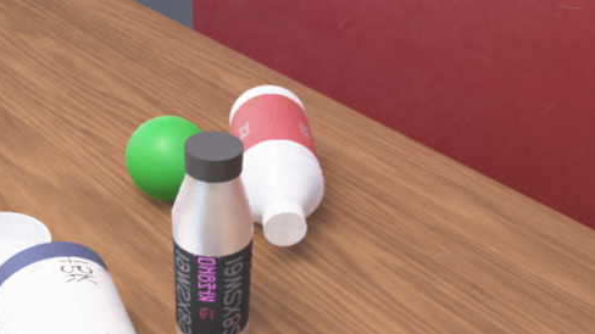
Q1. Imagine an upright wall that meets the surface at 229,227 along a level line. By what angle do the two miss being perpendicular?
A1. 72 degrees

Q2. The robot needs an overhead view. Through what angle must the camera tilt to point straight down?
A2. 59 degrees

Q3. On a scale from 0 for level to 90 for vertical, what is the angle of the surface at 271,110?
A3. 5 degrees

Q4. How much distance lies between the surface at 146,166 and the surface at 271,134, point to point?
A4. 3.7 inches

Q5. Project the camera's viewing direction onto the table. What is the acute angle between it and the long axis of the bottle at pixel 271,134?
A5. 9 degrees

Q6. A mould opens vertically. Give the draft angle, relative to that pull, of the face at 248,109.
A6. 52 degrees

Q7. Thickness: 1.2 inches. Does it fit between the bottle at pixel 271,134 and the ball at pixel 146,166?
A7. no

